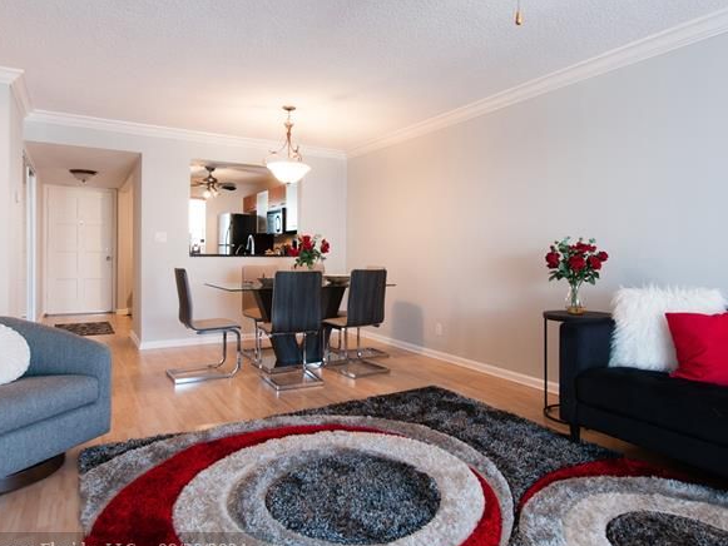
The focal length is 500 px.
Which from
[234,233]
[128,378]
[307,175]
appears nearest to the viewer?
[128,378]

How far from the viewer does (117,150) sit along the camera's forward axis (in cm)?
528

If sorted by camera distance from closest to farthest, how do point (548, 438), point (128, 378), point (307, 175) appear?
point (548, 438), point (128, 378), point (307, 175)

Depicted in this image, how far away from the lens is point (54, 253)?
8253 millimetres

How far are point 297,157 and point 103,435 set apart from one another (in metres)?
3.12

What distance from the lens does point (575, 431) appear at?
110 inches

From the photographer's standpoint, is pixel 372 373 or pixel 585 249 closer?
pixel 585 249

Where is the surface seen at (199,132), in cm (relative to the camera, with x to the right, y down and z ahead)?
(-185, -160, 559)

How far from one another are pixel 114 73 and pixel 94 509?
308 centimetres

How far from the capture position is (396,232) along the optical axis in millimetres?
5665

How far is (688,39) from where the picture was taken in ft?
9.70

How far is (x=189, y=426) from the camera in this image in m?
3.03

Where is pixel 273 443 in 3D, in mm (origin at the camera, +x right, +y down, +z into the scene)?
(-475, 896, 2684)

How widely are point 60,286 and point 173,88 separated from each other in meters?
5.75

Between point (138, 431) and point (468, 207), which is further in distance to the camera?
point (468, 207)

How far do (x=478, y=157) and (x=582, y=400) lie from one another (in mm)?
2549

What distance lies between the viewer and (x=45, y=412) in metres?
2.26

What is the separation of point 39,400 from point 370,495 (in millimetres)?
1510

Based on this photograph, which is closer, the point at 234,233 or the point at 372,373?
the point at 372,373

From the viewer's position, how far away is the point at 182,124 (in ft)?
17.3

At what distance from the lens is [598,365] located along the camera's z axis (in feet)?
9.01

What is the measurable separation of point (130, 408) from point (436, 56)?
3.17 meters

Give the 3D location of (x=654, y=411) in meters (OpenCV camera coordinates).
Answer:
(1.32, 0.63, 2.30)
